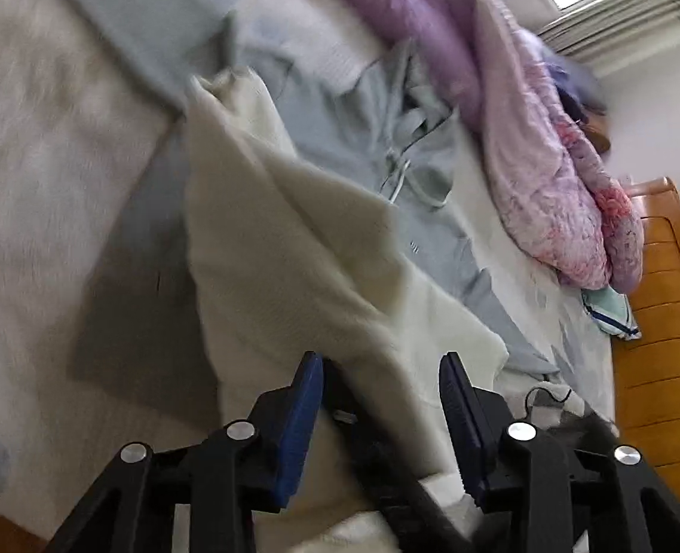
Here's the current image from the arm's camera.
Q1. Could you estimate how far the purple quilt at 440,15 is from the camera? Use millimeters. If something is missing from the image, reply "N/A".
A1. The camera is 664 mm from the purple quilt at 440,15.

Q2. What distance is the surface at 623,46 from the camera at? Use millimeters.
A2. I'd estimate 1897 mm.

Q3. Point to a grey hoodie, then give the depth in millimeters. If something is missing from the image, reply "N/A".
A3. 422,183, 523 mm

